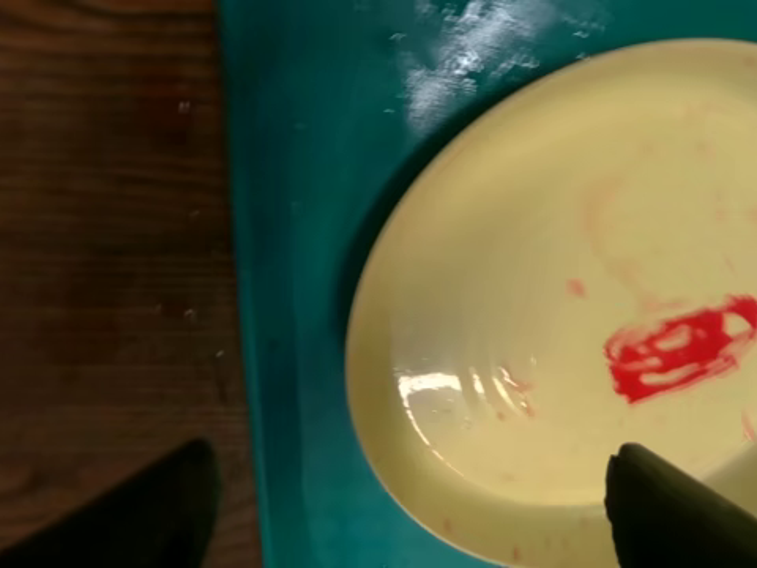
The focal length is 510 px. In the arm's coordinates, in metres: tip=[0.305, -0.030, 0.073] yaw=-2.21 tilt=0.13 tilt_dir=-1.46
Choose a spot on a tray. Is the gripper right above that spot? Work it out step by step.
Tray: pixel (361, 78)
Spot straight below the gripper: (390, 314)
Error right in the picture ≈ -0.008 m
Error up in the picture ≈ 0.068 m
Picture right, in the arm's axes = (cos(yaw), sin(yaw)) = (cos(-2.21), sin(-2.21)) = (-0.597, -0.803)
Picture up, in the arm's axes = (-sin(yaw), cos(yaw)) = (0.803, -0.597)
Move = error right × picture right + error up × picture up = -0.008 × (-0.597, -0.803) + 0.068 × (0.803, -0.597) = (0.059, -0.034) m
New position = tip + move = (0.305, -0.030) + (0.059, -0.034) = (0.364, -0.064) m
Length of the move = √(0.059² + (-0.034)²) = 0.068 m
Lined up (within 0.02 m)? 0.068 ≥ 0.02, so no
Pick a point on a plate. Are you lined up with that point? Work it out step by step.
Plate: pixel (639, 275)
Spot straight below the gripper: (390, 314)
Error right in the picture ≈ 0.083 m
Error up in the picture ≈ 0.008 m
Picture right, in the arm's axes = (cos(yaw), sin(yaw)) = (cos(-2.21), sin(-2.21)) = (-0.597, -0.803)
Picture up, in the arm's axes = (-sin(yaw), cos(yaw)) = (0.803, -0.597)
Move = error right × picture right + error up × picture up = 0.083 × (-0.597, -0.803) + 0.008 × (0.803, -0.597) = (-0.043, -0.071) m
New position = tip + move = (0.305, -0.030) + (-0.043, -0.071) = (0.262, -0.101) m
Length of the move = √((-0.043)² + (-0.071)²) = 0.083 m
Lined up (within 0.02 m)? 0.083 ≥ 0.02, so no
